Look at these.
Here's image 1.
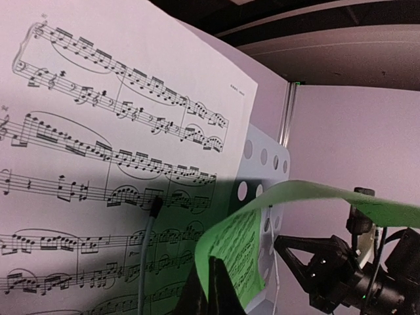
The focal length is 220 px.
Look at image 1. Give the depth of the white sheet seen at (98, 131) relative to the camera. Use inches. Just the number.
4.0
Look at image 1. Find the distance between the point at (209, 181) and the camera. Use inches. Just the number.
6.8
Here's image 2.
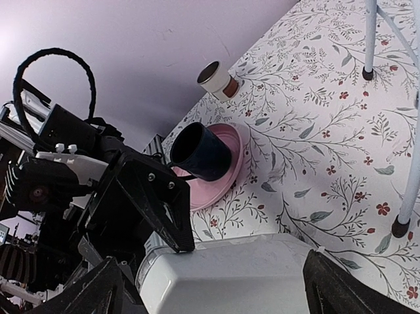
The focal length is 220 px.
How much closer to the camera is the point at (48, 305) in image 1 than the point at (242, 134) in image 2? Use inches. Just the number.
14.7
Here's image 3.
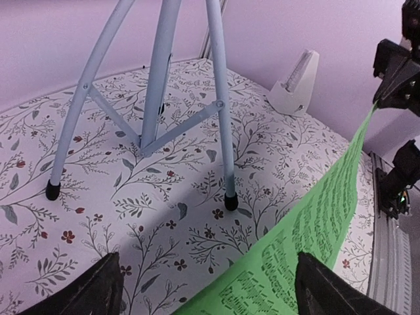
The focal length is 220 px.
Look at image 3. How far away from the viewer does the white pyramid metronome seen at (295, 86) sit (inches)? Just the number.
22.3
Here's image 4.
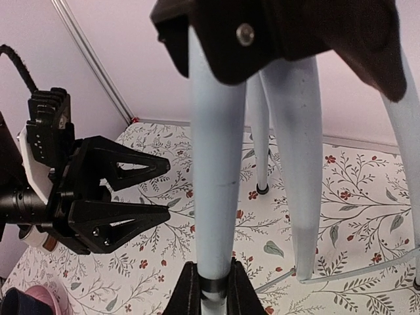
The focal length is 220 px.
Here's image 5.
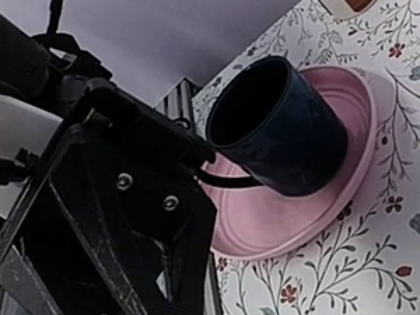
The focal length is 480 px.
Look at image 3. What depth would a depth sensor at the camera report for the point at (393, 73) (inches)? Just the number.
7.3
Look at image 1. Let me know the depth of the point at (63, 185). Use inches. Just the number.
3.4
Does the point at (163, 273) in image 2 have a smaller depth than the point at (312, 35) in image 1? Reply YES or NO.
YES.
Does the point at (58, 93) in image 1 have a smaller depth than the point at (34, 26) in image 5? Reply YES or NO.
YES.
